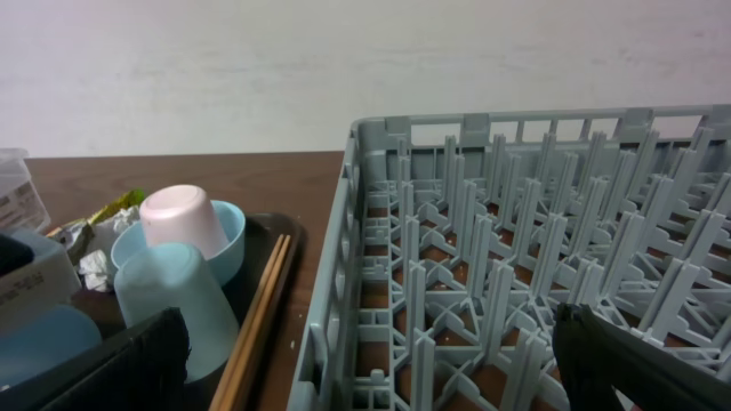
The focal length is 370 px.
gripper left or right of the white cup at pixel (184,217)?
Options: left | right

right

In the camera view, which horizontal direction from the gripper is the small light-blue bowl at pixel (230,244) in?
Options: left | right

left

